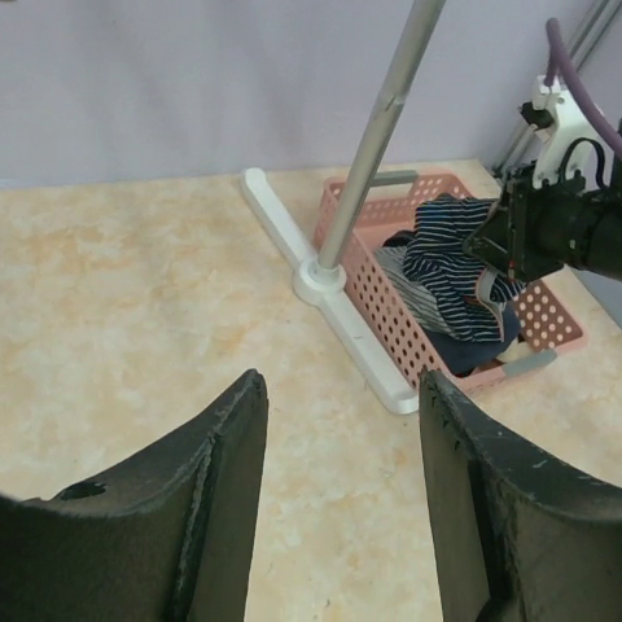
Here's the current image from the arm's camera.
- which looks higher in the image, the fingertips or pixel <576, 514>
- The fingertips
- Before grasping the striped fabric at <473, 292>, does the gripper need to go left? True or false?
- False
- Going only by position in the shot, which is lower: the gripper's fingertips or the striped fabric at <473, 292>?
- The gripper's fingertips
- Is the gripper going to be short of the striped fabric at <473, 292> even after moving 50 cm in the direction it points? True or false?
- False
